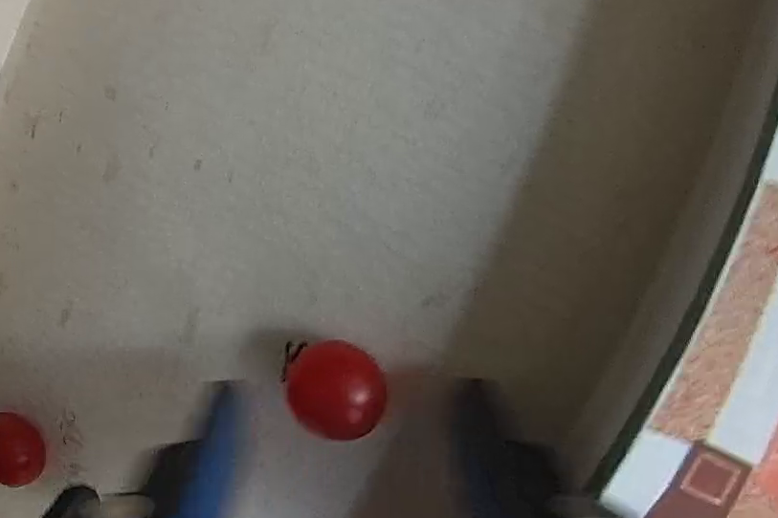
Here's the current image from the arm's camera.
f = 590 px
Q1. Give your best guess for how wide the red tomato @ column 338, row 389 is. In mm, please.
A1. I'd estimate 21 millimetres.

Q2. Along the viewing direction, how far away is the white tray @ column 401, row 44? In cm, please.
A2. 12.9 centimetres from the camera.

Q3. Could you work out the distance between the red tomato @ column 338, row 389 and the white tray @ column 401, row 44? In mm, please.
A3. I'd say 78 millimetres.

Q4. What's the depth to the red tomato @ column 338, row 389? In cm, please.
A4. Looks like 12.2 centimetres.

